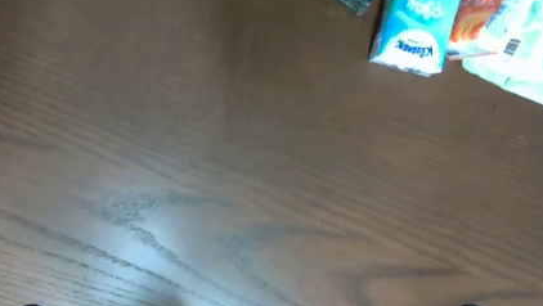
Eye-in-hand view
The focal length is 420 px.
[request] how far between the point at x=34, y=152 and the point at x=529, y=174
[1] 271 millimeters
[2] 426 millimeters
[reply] [2]
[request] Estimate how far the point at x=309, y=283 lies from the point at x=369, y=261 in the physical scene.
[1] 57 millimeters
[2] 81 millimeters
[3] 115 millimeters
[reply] [1]
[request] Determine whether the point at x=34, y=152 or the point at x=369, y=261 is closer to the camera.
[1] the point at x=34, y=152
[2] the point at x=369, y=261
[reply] [1]
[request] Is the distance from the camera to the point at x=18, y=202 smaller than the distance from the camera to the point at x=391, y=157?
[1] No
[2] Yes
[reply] [2]
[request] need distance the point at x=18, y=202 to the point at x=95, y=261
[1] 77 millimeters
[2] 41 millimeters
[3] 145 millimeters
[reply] [1]
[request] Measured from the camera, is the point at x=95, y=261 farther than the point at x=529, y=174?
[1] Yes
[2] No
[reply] [2]
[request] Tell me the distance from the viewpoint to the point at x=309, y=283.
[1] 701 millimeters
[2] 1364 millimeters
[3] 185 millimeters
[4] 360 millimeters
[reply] [4]
